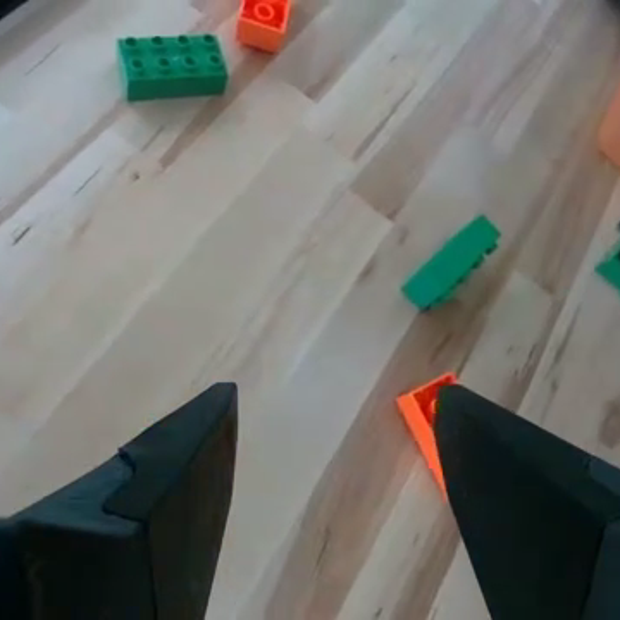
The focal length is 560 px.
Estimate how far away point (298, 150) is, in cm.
37.8
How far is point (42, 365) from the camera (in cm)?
29.1
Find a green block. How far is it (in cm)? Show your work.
Pixel: (171, 66)
Opposite edges: (120, 70), (225, 62)
Size in pixels = √((225 - 120)² + (70 - 62)²) = 105 px
Physical size ≈ 6.6 cm
Depth = focal length · physical size / size in pixels = 560 · 6.6 / 105 = 35.2 cm
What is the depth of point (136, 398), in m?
0.299
